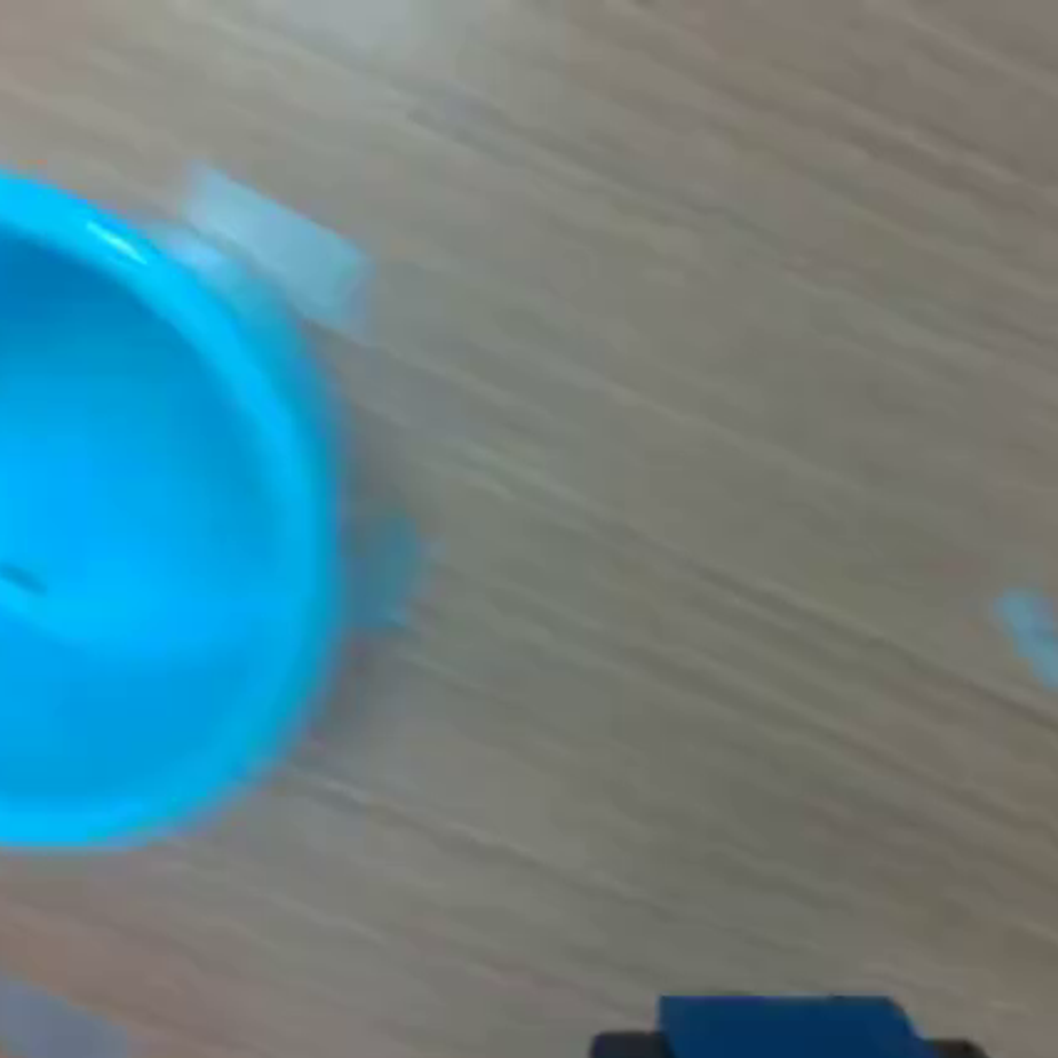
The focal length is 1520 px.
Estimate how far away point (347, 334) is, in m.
0.283
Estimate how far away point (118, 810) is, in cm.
23.3
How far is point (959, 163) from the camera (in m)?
0.267
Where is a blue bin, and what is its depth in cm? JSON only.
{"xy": [18, 566], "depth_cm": 29.4}
